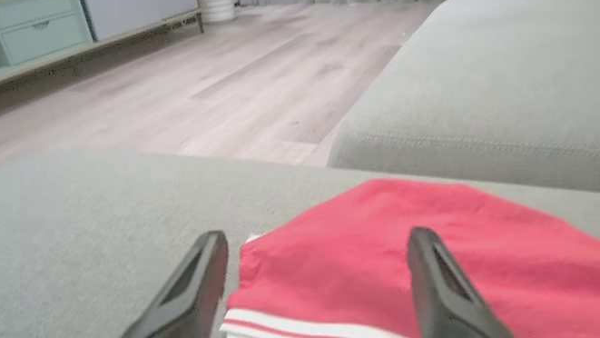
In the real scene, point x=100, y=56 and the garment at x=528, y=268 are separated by 300 centimetres, point to point.
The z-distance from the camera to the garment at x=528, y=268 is 21 centimetres.
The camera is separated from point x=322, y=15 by 335 centimetres.
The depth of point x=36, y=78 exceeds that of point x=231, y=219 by 212 centimetres.
